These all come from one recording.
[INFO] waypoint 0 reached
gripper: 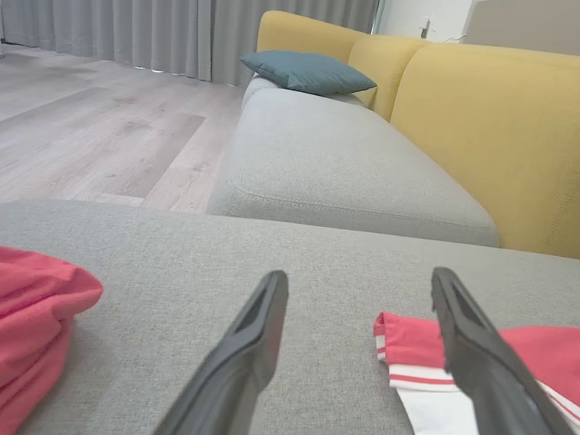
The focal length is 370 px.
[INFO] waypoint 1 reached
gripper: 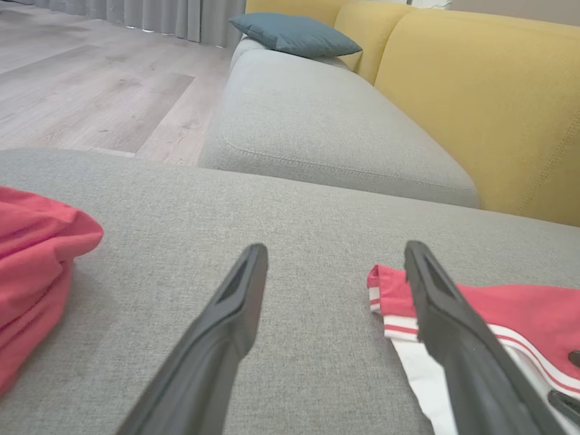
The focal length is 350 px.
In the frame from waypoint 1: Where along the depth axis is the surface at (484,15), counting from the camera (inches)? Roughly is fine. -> 37
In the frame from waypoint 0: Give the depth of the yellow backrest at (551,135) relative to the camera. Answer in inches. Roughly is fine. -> 25
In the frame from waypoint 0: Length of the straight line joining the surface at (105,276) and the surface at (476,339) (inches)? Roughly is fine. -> 12
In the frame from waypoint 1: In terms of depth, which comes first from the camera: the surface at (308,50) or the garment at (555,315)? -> garment at (555,315)
